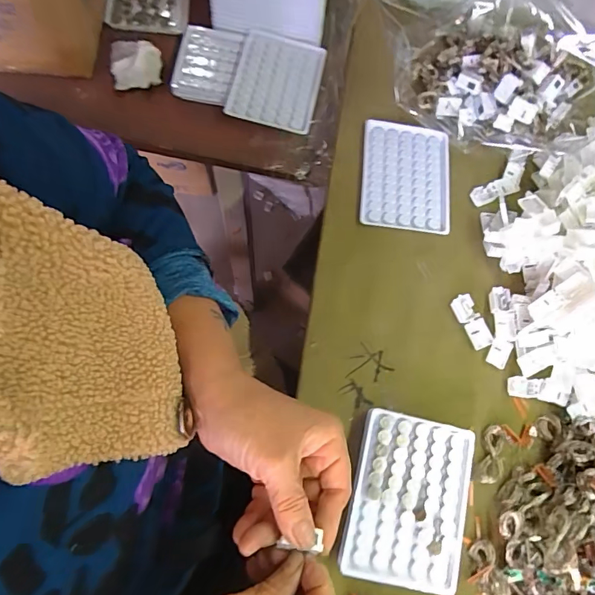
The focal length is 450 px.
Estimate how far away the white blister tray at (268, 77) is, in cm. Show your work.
Endpoints: (288, 38), (265, 126)
True size ≈ 10.5 cm
Apparent size = √((288 - 265)² + (126 - 38)²) = 91 px
Depth = focal length × true size / apparent size = 450 × 10.5 / 91 = 51.9 cm
